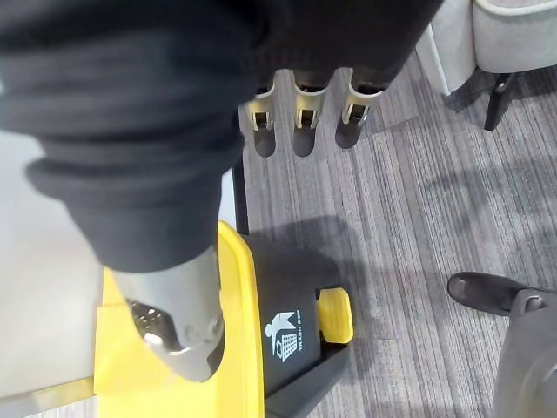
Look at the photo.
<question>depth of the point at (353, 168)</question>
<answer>696 mm</answer>
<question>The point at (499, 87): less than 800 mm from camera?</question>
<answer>yes</answer>
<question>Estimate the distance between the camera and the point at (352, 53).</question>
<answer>74 mm</answer>
